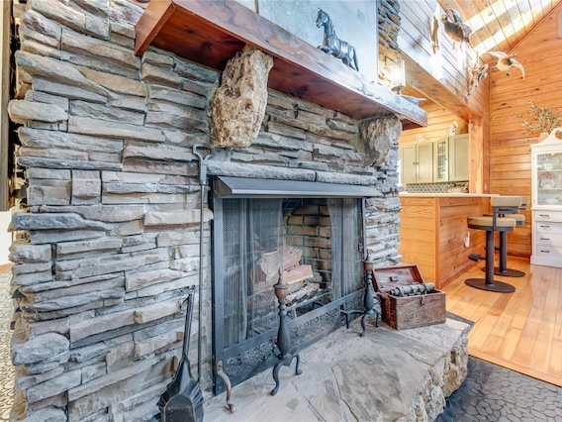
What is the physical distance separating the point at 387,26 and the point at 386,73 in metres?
0.37

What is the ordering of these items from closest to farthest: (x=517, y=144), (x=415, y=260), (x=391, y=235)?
(x=391, y=235) → (x=415, y=260) → (x=517, y=144)

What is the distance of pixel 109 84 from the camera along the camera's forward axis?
0.98 m

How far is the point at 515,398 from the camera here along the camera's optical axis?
1.53 m

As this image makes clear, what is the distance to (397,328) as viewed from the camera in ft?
5.68

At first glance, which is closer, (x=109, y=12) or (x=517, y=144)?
(x=109, y=12)

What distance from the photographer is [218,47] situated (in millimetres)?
1045

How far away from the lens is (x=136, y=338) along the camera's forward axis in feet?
3.35

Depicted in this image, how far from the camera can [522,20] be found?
4.41 metres

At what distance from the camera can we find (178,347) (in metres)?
1.12

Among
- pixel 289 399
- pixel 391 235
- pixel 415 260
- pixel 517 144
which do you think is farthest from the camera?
pixel 517 144

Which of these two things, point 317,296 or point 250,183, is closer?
point 250,183

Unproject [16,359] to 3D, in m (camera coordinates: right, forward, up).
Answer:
(-0.74, 0.82, -0.41)

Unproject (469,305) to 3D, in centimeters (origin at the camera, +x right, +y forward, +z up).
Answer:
(182, 275, -91)

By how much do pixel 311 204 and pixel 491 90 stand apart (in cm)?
529

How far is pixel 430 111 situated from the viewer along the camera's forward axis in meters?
5.40

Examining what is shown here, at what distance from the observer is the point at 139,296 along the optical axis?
1.03m

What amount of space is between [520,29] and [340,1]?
16.0 feet

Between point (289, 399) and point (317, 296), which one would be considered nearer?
point (289, 399)

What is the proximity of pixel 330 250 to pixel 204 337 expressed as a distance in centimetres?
90

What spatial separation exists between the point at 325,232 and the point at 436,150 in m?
4.48

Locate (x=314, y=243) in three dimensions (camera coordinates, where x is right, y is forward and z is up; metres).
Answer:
(0.22, 1.87, -0.21)

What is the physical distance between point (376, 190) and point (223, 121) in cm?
117
